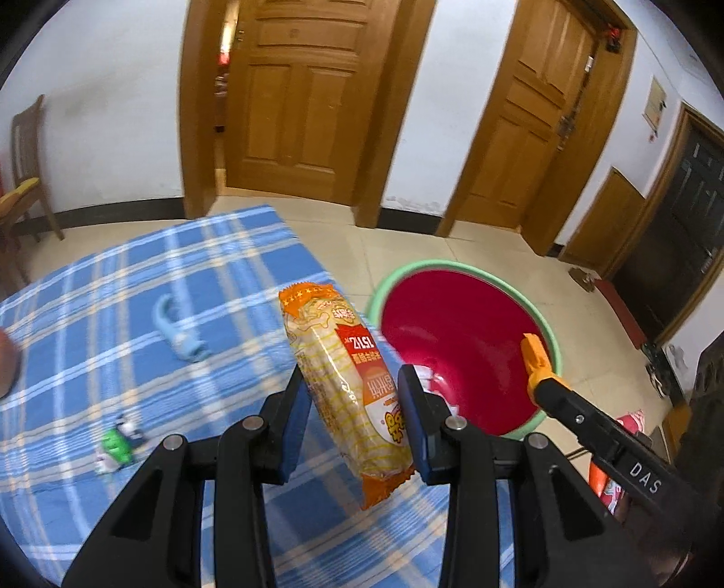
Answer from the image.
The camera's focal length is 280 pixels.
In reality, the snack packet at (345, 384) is 0.032 meters wide.
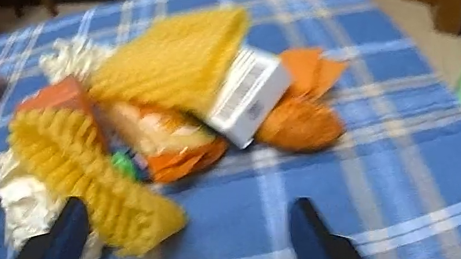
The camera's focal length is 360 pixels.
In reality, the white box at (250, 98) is 0.031 meters wide.
